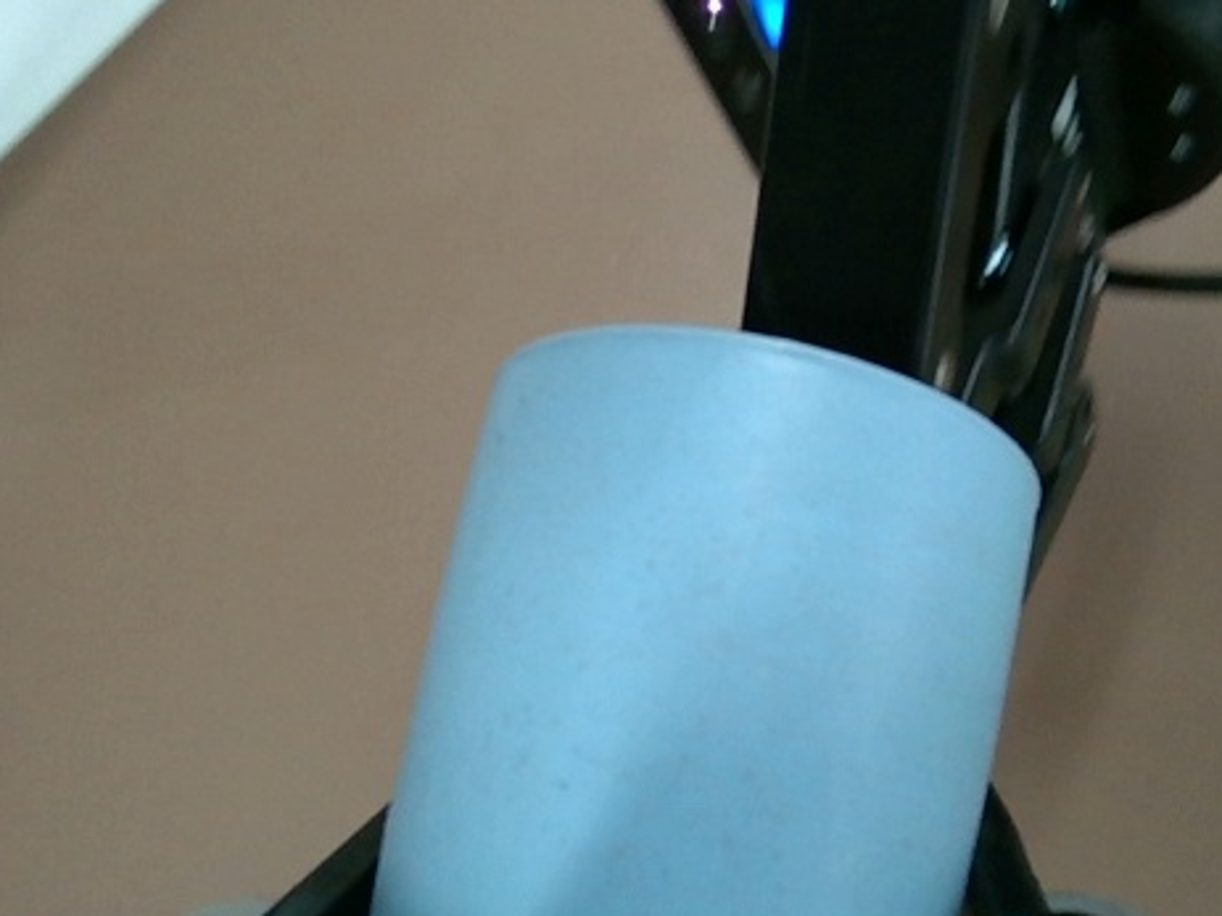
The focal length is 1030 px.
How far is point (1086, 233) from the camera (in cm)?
19.6
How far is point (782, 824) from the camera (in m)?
0.096
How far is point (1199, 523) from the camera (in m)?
0.473
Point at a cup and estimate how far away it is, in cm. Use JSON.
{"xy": [695, 724], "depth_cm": 9.5}
